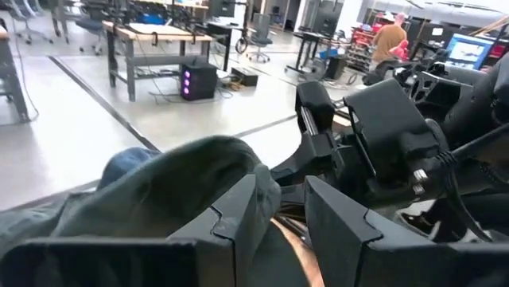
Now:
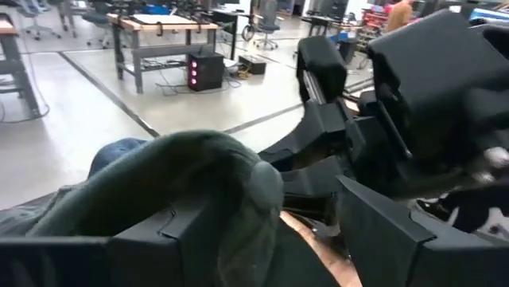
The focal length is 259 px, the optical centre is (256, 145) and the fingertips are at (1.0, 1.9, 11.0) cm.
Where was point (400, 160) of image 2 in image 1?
[369, 177]
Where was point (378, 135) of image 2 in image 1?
[355, 159]
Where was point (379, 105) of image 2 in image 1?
[356, 137]
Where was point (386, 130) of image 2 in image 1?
[360, 155]
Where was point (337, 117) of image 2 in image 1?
[326, 145]
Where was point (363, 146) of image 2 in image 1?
[343, 167]
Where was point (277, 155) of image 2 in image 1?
[281, 173]
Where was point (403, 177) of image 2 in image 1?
[371, 190]
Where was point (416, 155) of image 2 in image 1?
[377, 174]
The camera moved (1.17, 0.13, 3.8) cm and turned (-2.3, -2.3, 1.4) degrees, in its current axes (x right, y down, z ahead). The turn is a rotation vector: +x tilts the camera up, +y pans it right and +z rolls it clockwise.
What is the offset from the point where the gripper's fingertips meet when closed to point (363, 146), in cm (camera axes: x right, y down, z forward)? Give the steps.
Same point in image 1: (343, 167)
Lens distortion: small
Without the rotation = (343, 167) rotated by (2.3, 2.3, -1.4) degrees = (355, 155)
Shift in y = 155 - 146 = 9 px, too small to triangulate
Depth ~ 13.8 cm
Right of the camera = (x - centre x) * depth / focal length = (363 - 256) * 13.8 / 259 = 5.7 cm
Down from the camera = (y - centre y) * depth / focal length = (146 - 145) * 13.8 / 259 = 0.1 cm
Offset = (right, down, depth) - fingertips = (5.7, 0.1, 13.8) - (1.0, 1.9, 11.0) = (4.7, -1.8, 2.8) cm
Is that point where the fingertips would close? no
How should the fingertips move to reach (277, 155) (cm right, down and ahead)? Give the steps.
Same point in image 1: (281, 173)
Lens distortion: small, but the parallax is too slight for a reliable depth
Depth ~ 16.1 cm
Right of the camera = (x - centre x) * depth / focal length = (277 - 256) * 16.1 / 259 = 1.3 cm
Down from the camera = (y - centre y) * depth / focal length = (155 - 145) * 16.1 / 259 = 0.6 cm
Offset = (right, down, depth) - fingertips = (1.3, 0.6, 16.1) - (1.0, 1.9, 11.0) = (0.3, -1.3, 5.1) cm
Is that point where the fingertips would close? no
